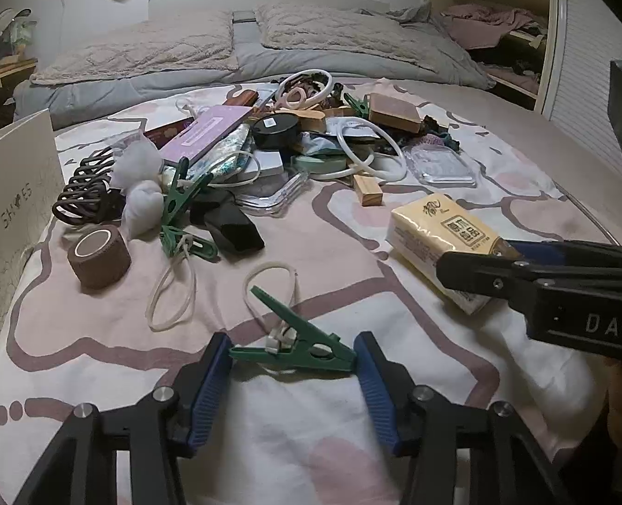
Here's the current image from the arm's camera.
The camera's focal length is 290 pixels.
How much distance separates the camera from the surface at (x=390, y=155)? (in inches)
12.0 in
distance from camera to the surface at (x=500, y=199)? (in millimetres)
246 mm
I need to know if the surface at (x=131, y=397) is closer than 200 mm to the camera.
yes
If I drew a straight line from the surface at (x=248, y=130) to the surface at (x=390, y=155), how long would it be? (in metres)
0.160 m
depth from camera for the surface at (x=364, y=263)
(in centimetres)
16.7 cm
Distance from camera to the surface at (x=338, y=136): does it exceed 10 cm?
yes
